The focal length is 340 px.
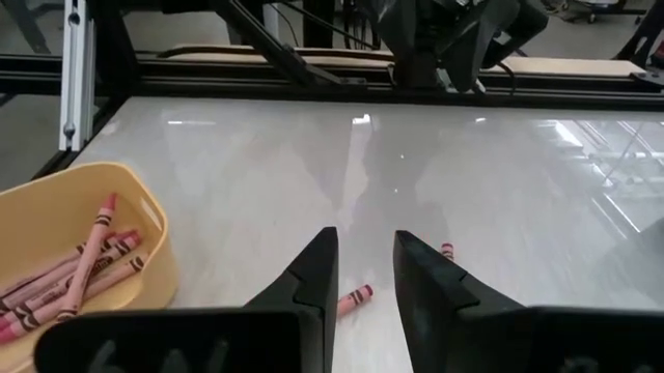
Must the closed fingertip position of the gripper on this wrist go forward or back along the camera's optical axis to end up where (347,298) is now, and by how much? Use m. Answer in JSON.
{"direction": "forward", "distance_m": 0.112}

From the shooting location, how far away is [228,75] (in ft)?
1.421

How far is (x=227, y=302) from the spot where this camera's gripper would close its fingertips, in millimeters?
153

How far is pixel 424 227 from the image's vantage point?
27.9 centimetres

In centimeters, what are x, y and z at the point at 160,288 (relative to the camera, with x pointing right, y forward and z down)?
(-10.5, 20.0, 6.1)

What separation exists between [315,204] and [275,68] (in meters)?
0.198

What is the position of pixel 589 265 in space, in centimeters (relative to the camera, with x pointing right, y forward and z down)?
(19.6, 25.7, 6.1)

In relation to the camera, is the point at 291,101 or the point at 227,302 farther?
the point at 291,101

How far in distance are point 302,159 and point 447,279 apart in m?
0.277

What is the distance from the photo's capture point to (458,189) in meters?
0.315

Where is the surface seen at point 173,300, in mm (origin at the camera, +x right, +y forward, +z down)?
(-108, 223, 76)

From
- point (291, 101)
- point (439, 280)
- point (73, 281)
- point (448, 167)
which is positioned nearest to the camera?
point (439, 280)

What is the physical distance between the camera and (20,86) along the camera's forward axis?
39.9 cm

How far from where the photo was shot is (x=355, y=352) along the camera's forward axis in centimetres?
20.4

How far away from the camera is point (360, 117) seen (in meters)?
0.397

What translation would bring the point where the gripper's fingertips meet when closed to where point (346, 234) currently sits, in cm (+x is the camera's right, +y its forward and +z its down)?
(-0.2, 16.1, 1.9)

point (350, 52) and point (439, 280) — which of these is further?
point (350, 52)

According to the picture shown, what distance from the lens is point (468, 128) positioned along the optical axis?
1.280ft

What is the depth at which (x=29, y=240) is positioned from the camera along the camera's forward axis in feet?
0.713

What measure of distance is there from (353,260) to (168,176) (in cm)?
18.9

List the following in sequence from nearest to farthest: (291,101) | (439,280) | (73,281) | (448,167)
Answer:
(439,280)
(73,281)
(448,167)
(291,101)

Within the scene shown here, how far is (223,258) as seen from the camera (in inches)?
9.82

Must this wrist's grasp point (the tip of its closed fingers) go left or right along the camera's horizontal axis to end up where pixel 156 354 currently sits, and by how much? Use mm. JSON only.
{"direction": "left", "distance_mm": 30}

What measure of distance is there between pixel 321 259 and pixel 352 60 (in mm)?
449

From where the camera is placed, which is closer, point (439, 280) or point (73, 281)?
point (439, 280)

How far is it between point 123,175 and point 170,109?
193 millimetres

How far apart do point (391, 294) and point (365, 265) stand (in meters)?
0.028
